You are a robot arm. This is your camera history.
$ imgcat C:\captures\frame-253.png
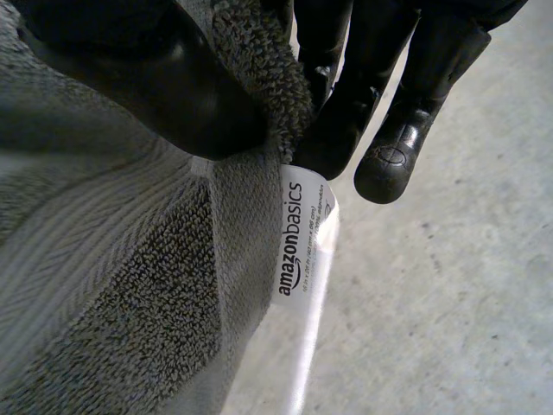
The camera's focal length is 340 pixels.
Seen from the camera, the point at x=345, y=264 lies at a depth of 60.5 cm.
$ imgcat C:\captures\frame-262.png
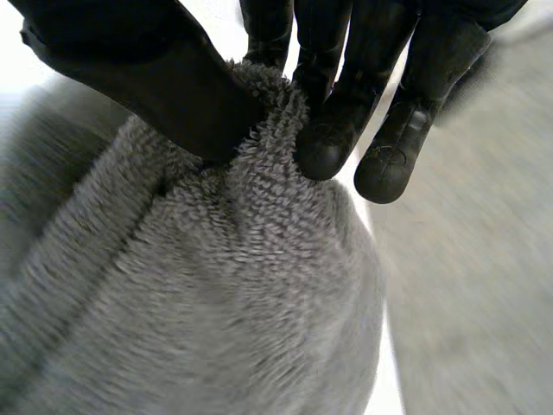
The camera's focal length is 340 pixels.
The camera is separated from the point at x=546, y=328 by 51.7 cm.
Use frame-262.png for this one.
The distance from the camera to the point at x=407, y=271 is 66.4 cm.
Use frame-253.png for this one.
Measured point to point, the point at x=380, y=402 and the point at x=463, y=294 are 23.9 cm apart.
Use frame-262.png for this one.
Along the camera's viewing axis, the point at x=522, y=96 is 68.3 cm out.
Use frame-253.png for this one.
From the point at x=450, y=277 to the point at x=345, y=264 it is 19.4 cm.
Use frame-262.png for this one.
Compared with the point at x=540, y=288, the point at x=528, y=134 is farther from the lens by 10.6 cm.
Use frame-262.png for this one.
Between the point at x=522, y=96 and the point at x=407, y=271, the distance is 42.7 cm.
